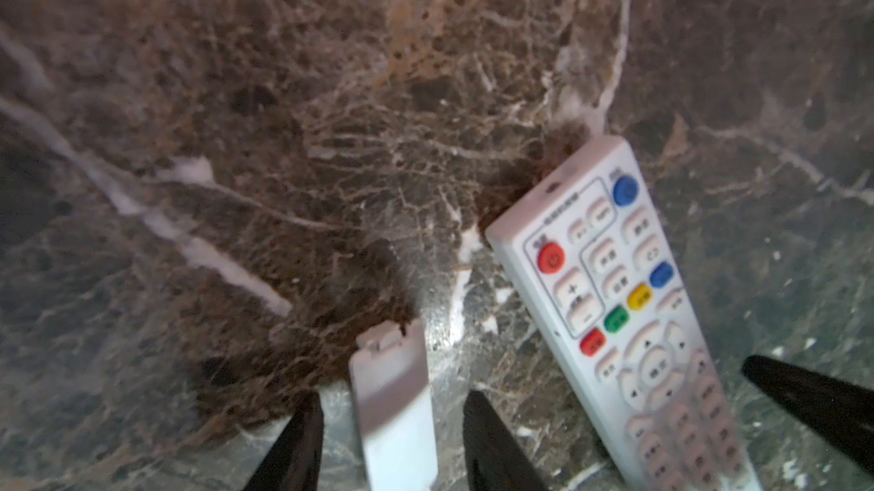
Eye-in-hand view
Required end-effector translation to the remote control near (579, 243) (m)? Reply in plain English.
Approximately 0.058 m to the right, 0.036 m up and 0.025 m forward.
